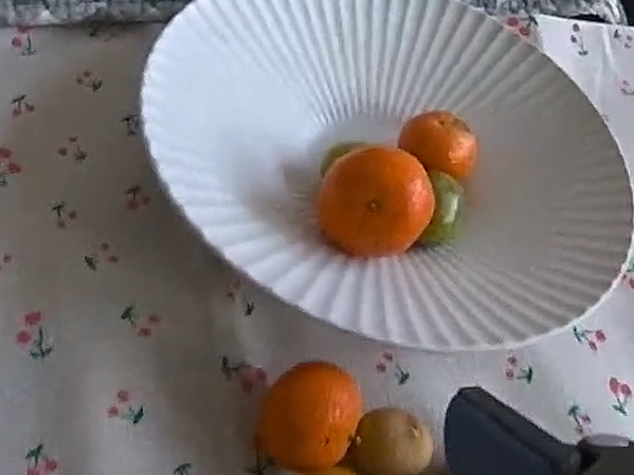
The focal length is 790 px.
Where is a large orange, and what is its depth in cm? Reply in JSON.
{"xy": [309, 413], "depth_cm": 23.8}
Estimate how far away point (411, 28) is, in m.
0.374
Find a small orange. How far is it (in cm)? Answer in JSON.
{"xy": [374, 193], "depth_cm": 27.6}
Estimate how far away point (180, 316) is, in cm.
28.2
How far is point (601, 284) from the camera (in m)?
0.272
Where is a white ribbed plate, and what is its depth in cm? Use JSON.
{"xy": [273, 69], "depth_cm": 35.1}
